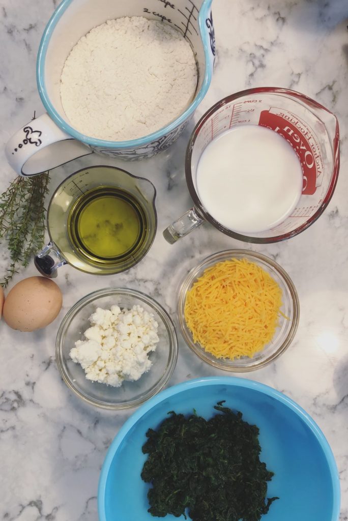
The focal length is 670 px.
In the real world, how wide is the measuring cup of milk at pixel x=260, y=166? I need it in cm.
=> Approximately 11.9 cm
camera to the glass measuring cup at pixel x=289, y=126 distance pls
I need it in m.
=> Approximately 0.521 m
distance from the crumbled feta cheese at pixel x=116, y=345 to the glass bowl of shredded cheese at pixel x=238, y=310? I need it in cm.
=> Approximately 10.2 cm
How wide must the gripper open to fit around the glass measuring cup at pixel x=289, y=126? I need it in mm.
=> Approximately 117 mm
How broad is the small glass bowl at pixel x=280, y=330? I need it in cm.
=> Approximately 10.3 cm
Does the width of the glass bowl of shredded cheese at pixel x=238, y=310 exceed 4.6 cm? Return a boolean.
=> True
